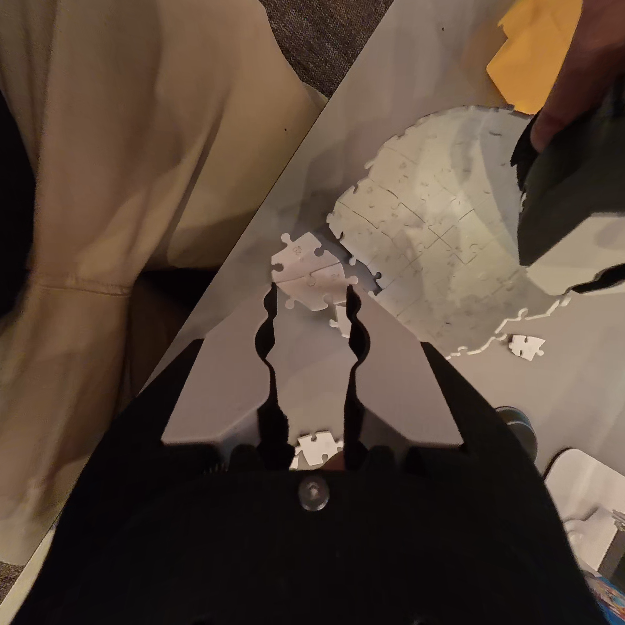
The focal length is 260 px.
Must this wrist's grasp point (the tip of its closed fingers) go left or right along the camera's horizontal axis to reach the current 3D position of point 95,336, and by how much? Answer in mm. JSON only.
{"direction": "left", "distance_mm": 152}

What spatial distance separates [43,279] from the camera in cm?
15.8

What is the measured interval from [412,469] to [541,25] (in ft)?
0.917

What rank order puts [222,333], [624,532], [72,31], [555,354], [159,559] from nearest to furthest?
[159,559] → [222,333] → [72,31] → [555,354] → [624,532]

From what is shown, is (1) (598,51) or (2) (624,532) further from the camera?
(2) (624,532)

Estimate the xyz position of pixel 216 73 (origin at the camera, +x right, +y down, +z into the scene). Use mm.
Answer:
(-63, -157, 173)

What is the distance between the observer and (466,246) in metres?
0.188

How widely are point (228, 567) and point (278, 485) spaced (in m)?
0.013

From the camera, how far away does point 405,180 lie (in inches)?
6.85

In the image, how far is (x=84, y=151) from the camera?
0.500 feet

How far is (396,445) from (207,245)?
0.728ft

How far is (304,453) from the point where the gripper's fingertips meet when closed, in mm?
140

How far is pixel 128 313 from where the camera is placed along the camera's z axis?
21.9cm

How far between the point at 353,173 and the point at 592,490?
451 mm

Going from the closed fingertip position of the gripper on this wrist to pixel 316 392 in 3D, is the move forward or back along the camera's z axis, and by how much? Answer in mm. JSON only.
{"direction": "forward", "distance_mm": 55}

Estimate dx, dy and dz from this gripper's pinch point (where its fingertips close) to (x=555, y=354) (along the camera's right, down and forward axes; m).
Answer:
(0.253, 0.058, 0.122)

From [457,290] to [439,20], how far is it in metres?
0.206

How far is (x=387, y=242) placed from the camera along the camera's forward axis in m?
0.204

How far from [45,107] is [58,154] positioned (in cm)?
2.3

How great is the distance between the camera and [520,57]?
7.55 inches

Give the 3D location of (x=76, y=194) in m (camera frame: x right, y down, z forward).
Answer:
(-0.140, -0.070, 0.155)

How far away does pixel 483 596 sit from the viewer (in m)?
0.038

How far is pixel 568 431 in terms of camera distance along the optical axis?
0.964 feet

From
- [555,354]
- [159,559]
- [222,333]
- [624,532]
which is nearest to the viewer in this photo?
[159,559]

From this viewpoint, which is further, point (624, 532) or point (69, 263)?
point (624, 532)

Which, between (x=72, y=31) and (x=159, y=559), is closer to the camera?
(x=159, y=559)

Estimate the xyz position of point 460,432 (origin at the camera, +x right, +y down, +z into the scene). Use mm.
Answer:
(36, 29, 64)
